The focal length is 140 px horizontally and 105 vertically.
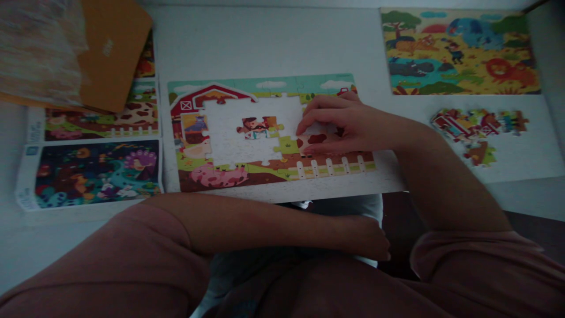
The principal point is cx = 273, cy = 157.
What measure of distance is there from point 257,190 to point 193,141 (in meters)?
0.139

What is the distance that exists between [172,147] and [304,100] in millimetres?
232

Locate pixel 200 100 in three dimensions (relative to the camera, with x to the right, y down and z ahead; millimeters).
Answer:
(-115, -118, 214)

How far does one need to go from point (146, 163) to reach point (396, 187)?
1.312 ft

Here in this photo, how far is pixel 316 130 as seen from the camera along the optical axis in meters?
0.227

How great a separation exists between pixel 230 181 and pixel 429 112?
14.84 inches

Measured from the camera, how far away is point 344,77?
23.7 centimetres

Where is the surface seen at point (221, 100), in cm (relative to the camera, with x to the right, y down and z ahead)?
(-8.3, -12.0, 21.7)

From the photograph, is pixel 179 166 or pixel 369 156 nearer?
pixel 179 166

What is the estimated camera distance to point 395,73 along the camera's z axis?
243 millimetres

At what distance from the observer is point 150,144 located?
0.672 feet

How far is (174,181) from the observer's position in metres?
0.203

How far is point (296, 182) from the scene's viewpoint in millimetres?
217

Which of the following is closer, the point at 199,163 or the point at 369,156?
the point at 199,163

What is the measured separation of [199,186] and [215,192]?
25mm

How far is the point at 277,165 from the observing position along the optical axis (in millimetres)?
215

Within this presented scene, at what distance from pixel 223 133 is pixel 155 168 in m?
0.120

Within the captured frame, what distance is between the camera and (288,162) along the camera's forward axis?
0.217 metres

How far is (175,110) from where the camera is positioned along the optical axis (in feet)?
0.691

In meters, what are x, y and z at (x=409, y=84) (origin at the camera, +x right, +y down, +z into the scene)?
(0.243, -0.171, 0.243)
